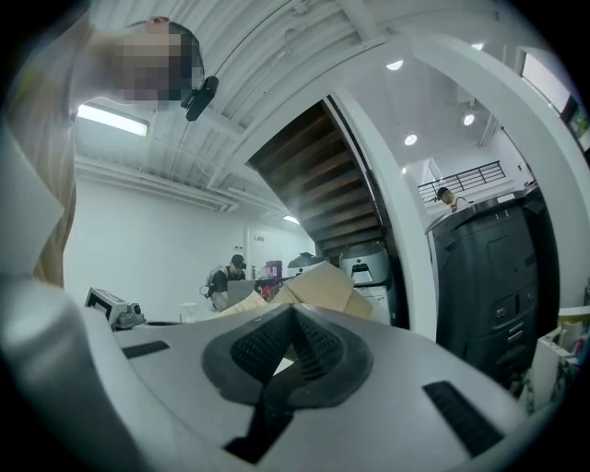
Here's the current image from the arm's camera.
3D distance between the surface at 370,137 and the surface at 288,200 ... 1.74 m.
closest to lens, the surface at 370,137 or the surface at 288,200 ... The surface at 370,137.
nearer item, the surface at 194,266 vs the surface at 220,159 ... The surface at 220,159.
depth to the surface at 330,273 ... 0.87 m.
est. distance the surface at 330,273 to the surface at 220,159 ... 2.24 m.
